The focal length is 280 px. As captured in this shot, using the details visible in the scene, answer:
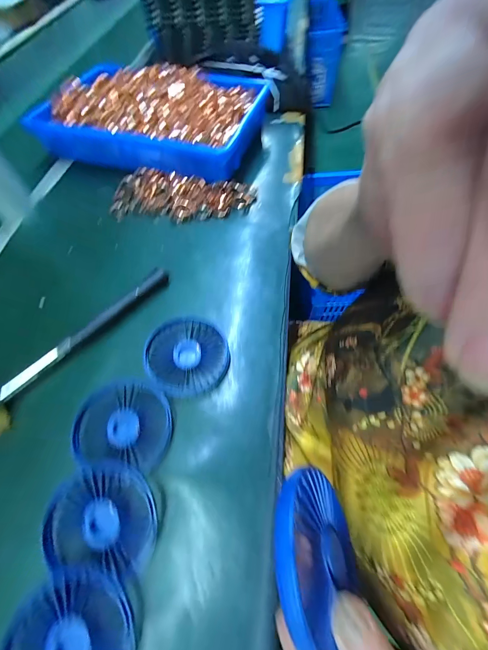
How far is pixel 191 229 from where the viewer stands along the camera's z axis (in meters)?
0.398

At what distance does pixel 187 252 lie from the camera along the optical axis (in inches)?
14.88

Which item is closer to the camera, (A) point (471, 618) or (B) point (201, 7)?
(A) point (471, 618)

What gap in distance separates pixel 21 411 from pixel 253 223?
353 millimetres

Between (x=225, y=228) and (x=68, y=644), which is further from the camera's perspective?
(x=225, y=228)

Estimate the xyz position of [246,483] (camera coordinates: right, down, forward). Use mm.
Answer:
(2, 143, 251)

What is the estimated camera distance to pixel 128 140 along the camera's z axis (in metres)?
0.411

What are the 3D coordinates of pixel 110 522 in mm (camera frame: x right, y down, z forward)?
(-109, 162, 228)

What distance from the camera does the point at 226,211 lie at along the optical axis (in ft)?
1.332

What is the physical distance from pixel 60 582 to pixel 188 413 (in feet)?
0.495

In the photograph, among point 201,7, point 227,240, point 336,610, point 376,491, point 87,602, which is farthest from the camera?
point 201,7

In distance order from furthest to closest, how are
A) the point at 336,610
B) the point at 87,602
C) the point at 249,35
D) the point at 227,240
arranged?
1. the point at 249,35
2. the point at 227,240
3. the point at 87,602
4. the point at 336,610

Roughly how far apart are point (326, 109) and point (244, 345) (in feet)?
7.470

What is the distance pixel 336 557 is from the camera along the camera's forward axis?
0.153 meters

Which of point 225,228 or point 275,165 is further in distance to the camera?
point 275,165

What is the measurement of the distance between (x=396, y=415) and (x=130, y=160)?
502mm

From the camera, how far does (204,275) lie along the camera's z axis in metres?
0.361

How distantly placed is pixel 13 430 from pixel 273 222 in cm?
39.2

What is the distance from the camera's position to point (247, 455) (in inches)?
10.38

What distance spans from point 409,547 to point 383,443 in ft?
0.174

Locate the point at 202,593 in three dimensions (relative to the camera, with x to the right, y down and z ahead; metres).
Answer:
(-0.032, 0.207, 0.214)

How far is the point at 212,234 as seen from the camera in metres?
0.393

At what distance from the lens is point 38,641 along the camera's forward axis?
7.62 inches
